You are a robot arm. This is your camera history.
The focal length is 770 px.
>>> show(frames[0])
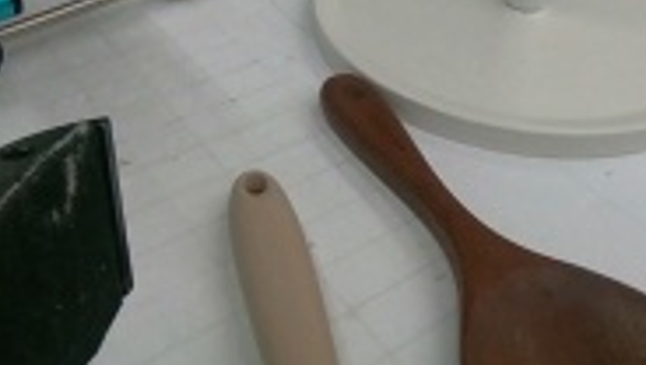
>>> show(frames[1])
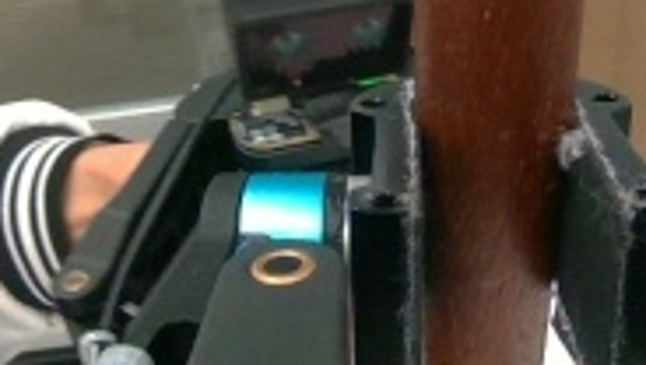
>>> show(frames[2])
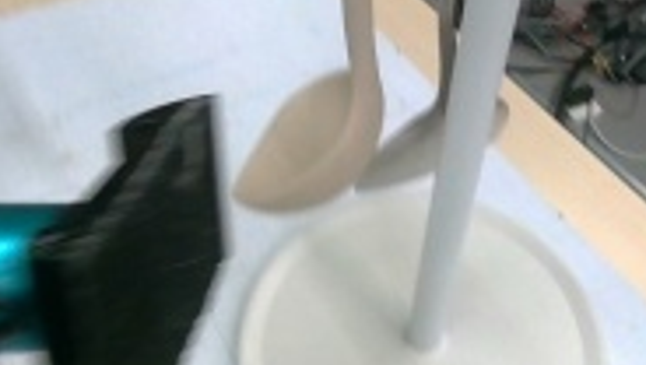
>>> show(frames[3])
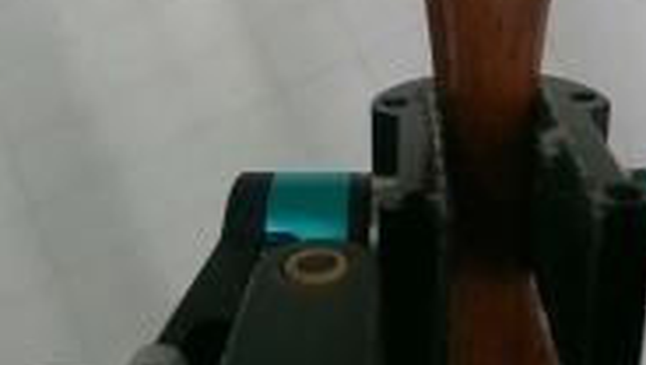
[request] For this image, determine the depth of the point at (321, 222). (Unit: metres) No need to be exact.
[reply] 0.08 meters
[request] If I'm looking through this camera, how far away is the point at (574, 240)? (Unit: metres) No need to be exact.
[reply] 0.08 meters
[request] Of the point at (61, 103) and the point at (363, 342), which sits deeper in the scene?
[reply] The point at (61, 103)
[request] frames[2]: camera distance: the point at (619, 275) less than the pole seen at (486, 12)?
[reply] No
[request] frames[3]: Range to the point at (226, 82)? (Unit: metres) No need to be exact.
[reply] 0.21 meters
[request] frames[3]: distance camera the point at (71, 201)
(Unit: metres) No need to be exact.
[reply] 0.21 meters
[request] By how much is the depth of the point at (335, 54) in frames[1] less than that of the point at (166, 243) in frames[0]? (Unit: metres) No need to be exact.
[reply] 0.09 meters
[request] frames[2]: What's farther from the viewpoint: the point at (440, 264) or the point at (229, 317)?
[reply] The point at (229, 317)
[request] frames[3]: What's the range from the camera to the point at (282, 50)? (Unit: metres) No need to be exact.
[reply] 0.21 meters
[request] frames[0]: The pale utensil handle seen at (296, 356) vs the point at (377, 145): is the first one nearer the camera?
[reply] Yes
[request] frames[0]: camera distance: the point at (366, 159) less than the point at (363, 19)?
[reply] Yes
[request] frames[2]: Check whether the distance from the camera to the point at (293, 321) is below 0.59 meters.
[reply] Yes
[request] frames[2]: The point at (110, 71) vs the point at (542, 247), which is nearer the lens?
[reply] The point at (542, 247)
